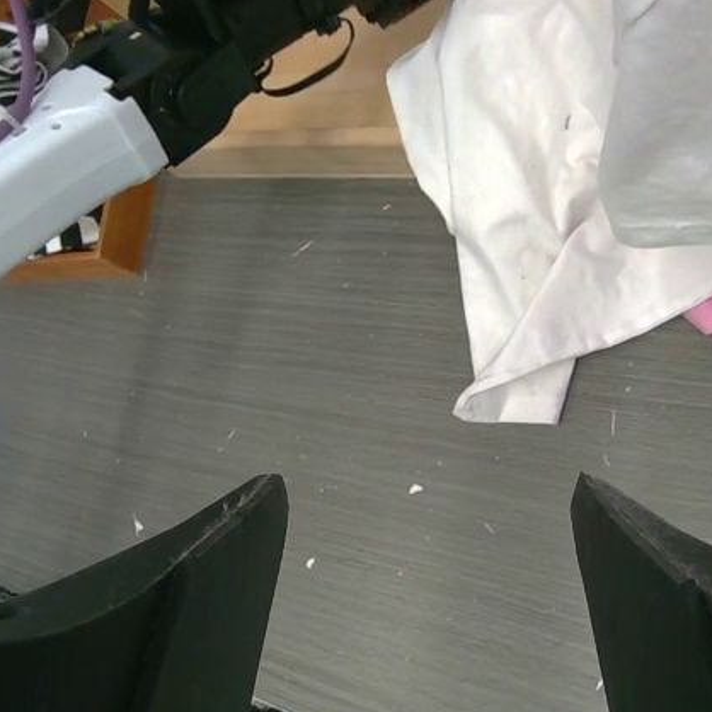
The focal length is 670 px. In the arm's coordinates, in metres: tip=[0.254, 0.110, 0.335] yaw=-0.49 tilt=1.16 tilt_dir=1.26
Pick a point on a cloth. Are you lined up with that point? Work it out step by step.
Cloth: at (505, 96)
Spot straight below the gripper: (624, 548)
Offset right in the image ≈ -0.035 m
Offset up in the image ≈ 0.263 m
Image right, in the arm's axes = (cos(yaw), sin(yaw)) = (cos(-0.49), sin(-0.49)) = (0.882, -0.471)
Image up, in the arm's axes = (-sin(yaw), cos(yaw)) = (0.471, 0.882)
Move = offset right * image right + offset up * image up = -0.035 * (0.882, -0.471) + 0.263 * (0.471, 0.882) = (0.093, 0.248) m
Goal = tip + move = (0.254, 0.110) + (0.093, 0.248) = (0.347, 0.358) m
Distance to move = sqrt(0.093^2 + 0.248^2) = 0.265 m
Lined up (within 0.02 m)? 0.265 >= 0.02, so no
